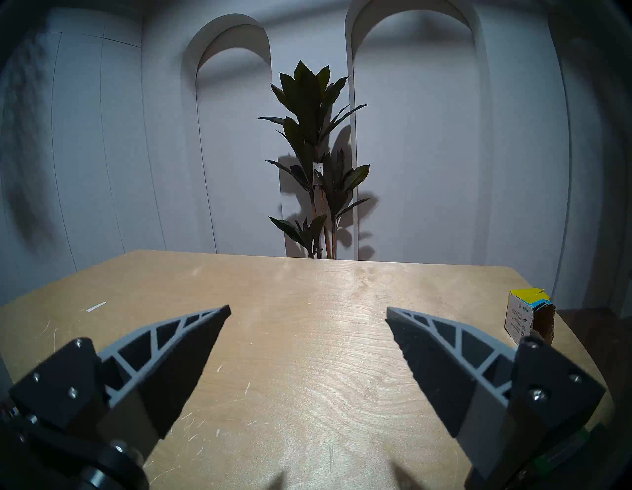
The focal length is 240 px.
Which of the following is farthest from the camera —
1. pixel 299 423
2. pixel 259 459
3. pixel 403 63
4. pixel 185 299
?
pixel 403 63

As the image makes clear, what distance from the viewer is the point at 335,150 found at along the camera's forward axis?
4.741 feet

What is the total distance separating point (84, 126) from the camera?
1321 millimetres

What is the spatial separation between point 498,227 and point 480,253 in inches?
8.51

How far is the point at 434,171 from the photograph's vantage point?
146.7cm

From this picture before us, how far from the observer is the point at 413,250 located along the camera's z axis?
5.397 feet

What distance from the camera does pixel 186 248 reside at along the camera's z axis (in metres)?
2.058

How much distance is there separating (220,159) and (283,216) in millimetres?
777

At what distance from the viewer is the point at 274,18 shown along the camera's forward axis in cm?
132.3

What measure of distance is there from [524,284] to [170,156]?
2253mm

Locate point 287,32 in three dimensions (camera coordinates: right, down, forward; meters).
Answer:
(-0.135, -1.322, 1.326)

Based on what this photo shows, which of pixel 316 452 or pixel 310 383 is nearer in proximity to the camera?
pixel 316 452

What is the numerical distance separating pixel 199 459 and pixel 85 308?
0.469m

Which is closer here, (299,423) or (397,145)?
(299,423)

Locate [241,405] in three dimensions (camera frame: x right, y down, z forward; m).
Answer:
(-0.070, 0.166, 0.228)

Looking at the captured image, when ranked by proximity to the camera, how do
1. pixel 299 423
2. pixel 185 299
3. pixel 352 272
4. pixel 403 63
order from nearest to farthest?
pixel 299 423
pixel 185 299
pixel 352 272
pixel 403 63

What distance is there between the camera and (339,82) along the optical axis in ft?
3.659

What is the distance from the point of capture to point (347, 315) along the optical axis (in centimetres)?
37.4

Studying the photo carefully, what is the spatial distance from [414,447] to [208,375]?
23.1 cm

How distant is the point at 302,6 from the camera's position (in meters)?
1.249

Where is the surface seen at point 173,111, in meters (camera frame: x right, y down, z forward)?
(-1.062, -1.031, 1.718)

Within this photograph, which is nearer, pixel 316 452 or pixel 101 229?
pixel 316 452

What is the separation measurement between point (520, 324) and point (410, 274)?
25.2 cm
